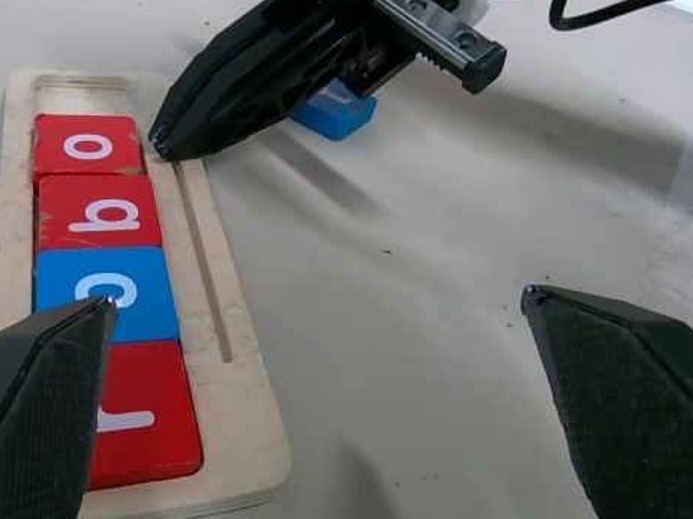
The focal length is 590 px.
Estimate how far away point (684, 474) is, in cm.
6.4
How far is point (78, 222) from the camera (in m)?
0.16
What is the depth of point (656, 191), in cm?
25.4
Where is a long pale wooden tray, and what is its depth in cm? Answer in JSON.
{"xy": [237, 414], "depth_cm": 13.5}
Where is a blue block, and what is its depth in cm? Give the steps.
Position in the image: (131, 275)
Edges: (36, 294), (171, 294)
Size in pixels = 171 - 36 = 135 px
Physical size ~ 3.1 cm
Depth = focal length * physical size / size in pixels = 590 * 3.1 / 135 = 13.5 cm
